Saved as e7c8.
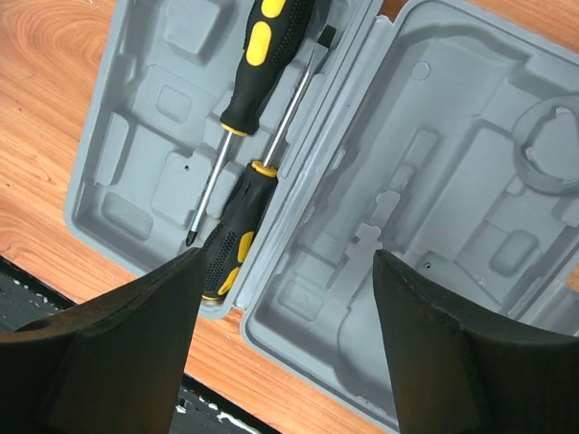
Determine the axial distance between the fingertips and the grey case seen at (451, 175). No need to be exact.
Approximately 4 centimeters.
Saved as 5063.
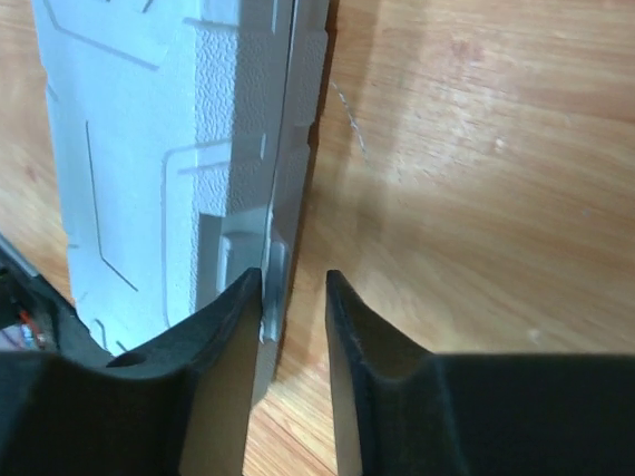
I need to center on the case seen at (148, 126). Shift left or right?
Left.
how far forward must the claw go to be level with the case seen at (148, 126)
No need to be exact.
Approximately 3 centimeters.
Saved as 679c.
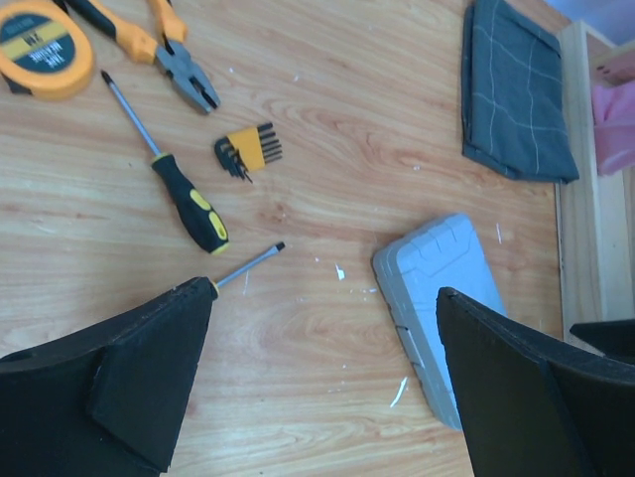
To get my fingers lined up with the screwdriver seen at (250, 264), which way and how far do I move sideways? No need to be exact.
Left: 6 centimeters.
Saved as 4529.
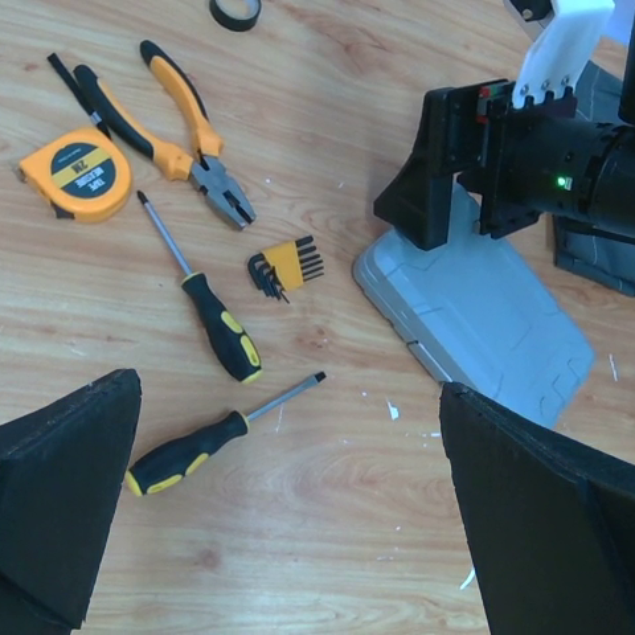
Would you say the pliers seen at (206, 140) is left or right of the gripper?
Left.
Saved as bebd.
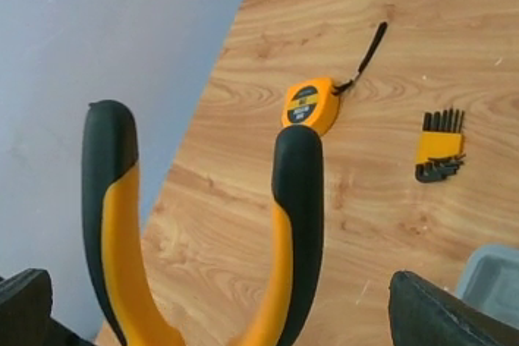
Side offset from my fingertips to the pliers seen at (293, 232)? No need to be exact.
Right: 2 centimeters.
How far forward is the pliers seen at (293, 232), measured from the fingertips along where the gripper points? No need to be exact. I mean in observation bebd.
Approximately 1 centimeter.
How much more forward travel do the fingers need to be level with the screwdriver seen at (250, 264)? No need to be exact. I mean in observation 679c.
Approximately 11 centimeters.
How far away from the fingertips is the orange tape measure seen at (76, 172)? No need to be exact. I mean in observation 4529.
Approximately 26 centimeters.
